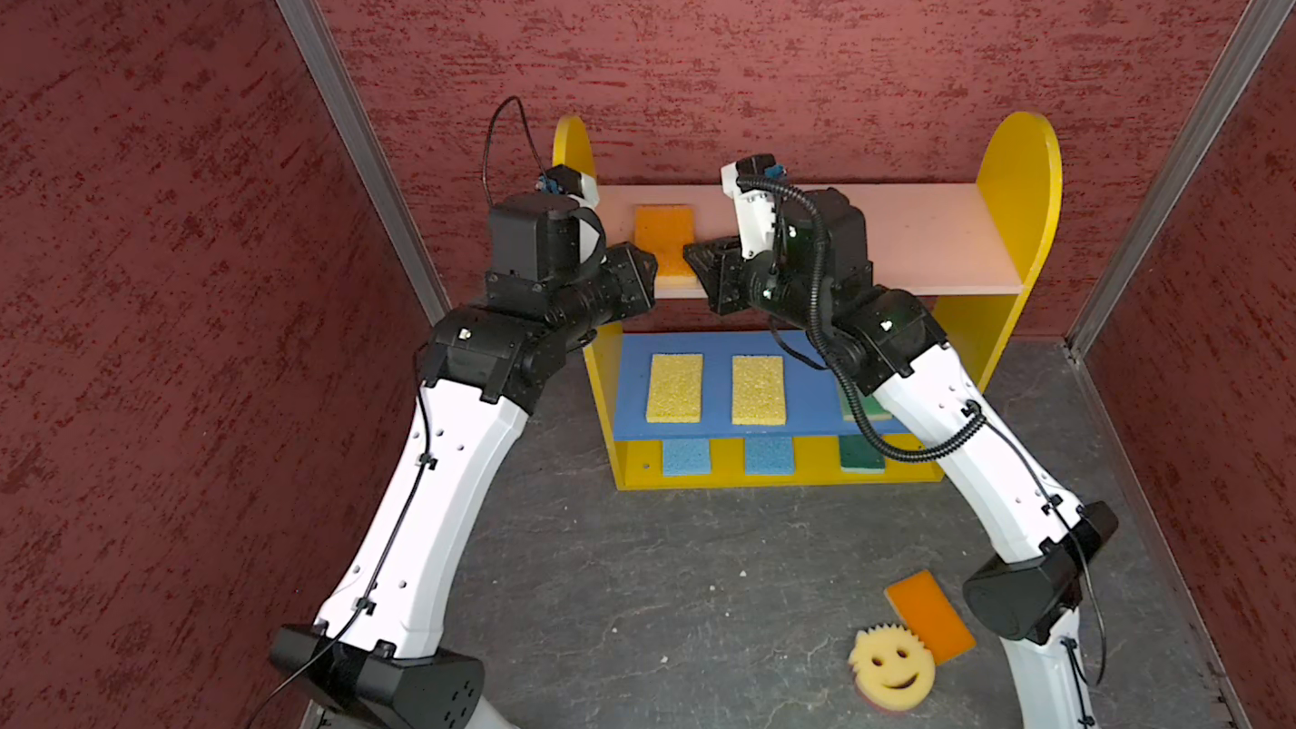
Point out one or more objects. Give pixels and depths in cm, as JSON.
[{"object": "yellow smiley face sponge", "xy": [889, 666], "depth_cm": 82.6}]
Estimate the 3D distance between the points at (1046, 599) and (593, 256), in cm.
46.3
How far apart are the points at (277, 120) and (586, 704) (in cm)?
81.7
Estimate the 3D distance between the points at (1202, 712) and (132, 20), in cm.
138.3
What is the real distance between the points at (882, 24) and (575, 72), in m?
0.408
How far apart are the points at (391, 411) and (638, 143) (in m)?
0.589
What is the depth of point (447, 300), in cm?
121.0
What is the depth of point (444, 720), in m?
0.457
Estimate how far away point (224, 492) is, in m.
0.720
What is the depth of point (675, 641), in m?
0.877
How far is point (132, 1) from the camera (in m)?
0.610
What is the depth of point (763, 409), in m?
0.933
